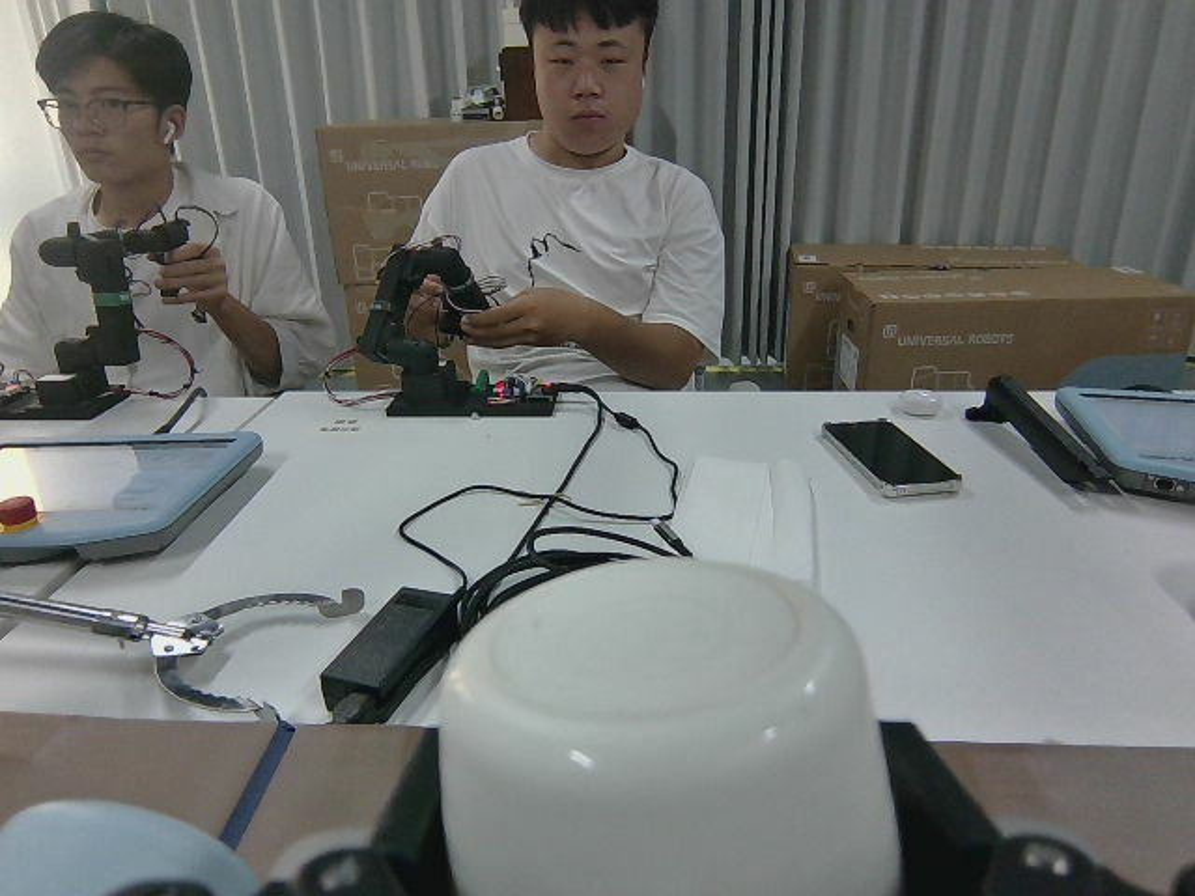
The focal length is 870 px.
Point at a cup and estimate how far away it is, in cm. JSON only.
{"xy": [663, 749], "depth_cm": 10.7}
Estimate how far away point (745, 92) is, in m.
2.98
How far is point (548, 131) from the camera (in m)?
1.36
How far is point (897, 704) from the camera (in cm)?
55.2
